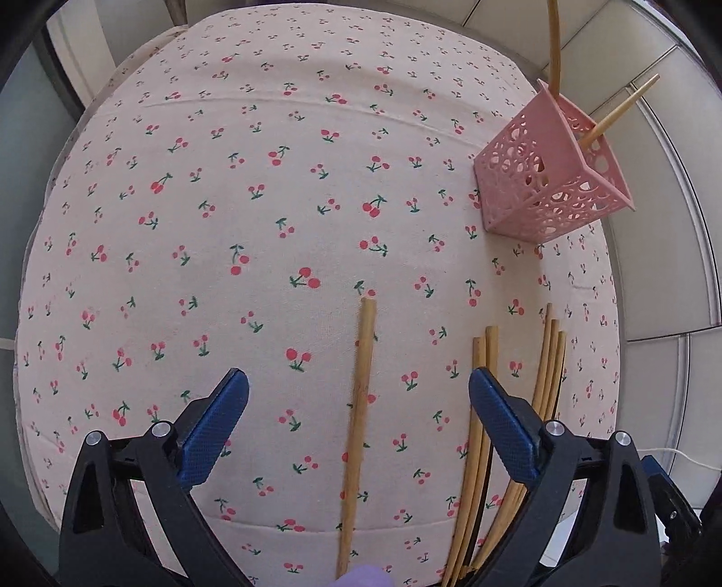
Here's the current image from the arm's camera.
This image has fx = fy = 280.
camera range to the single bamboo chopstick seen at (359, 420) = 14.7cm
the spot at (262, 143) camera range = 16.6cm
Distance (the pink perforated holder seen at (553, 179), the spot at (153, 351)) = 25.0cm
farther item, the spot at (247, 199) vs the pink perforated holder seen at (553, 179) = The spot at (247, 199)
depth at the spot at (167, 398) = 12.4cm
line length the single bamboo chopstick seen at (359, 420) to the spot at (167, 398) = 11.4cm
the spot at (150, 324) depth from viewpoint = 13.0cm
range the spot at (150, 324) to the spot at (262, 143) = 14.0cm
